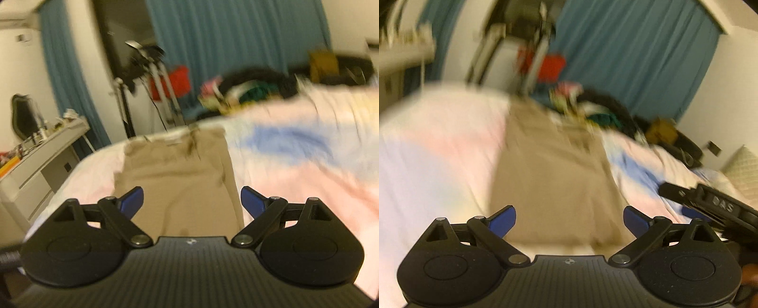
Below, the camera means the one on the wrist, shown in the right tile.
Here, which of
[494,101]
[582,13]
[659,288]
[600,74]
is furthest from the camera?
[600,74]

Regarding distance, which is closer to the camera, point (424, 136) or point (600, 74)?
point (424, 136)

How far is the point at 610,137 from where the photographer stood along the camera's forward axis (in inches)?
29.40

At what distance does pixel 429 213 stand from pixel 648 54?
1763 millimetres

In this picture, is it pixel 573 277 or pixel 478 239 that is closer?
pixel 573 277

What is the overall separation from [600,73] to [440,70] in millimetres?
1677

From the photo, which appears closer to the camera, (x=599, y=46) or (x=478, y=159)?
(x=478, y=159)

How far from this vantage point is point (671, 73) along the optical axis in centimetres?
140.9

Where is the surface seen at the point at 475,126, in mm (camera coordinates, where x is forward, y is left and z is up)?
(374, 228, 90)

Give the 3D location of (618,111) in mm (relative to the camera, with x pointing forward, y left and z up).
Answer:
(1298, -368, 402)

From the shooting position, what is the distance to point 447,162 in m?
0.258

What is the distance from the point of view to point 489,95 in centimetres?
53.5

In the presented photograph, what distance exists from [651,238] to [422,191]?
0.286 m

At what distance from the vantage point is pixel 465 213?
0.694ft

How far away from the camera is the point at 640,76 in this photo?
142.0 cm

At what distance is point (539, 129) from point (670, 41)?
167.3 centimetres

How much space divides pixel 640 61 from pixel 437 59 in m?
2.043

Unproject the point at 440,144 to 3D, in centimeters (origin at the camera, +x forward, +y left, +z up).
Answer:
(27.9, 25.8, 4.0)

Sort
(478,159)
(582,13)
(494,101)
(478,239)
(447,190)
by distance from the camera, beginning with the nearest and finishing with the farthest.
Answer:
(478,239) → (447,190) → (478,159) → (494,101) → (582,13)

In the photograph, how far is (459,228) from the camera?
7.9 centimetres

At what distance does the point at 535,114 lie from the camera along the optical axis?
53.6 centimetres

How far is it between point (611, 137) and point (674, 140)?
49.25 inches

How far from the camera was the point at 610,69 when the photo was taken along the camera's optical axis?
1.341 metres
